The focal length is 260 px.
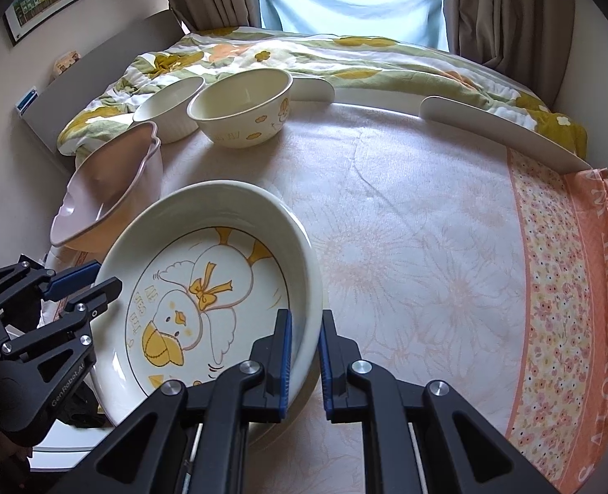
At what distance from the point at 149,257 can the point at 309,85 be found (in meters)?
0.255

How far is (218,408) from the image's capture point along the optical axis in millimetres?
57

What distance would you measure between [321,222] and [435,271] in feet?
0.312

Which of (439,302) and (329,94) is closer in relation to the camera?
(439,302)

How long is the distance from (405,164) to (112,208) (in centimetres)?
25.8

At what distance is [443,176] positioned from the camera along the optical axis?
0.679 feet

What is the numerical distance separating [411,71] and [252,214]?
0.604 m

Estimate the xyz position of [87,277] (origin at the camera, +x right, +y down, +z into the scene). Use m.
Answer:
(-0.166, 0.022, 0.141)

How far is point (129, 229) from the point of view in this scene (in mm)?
163

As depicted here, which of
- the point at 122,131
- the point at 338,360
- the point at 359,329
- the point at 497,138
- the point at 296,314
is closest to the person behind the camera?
the point at 338,360

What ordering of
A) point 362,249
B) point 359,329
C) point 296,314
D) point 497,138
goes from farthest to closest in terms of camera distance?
point 497,138
point 362,249
point 359,329
point 296,314

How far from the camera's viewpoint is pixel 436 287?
0.529ft

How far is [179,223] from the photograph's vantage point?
176 mm

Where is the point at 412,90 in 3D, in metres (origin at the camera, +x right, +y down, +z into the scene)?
(0.258, -0.377, 0.483)

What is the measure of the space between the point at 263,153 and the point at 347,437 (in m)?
0.257

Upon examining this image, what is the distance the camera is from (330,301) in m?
0.168

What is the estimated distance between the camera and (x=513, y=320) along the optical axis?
13.7 centimetres

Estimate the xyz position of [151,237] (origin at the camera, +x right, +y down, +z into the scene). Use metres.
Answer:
(-0.119, -0.008, 0.172)

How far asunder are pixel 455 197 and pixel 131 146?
0.351m

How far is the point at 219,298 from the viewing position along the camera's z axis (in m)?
0.156

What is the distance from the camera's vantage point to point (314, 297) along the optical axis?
109mm

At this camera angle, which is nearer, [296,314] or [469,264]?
[296,314]

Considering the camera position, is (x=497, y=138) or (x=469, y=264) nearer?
(x=469, y=264)
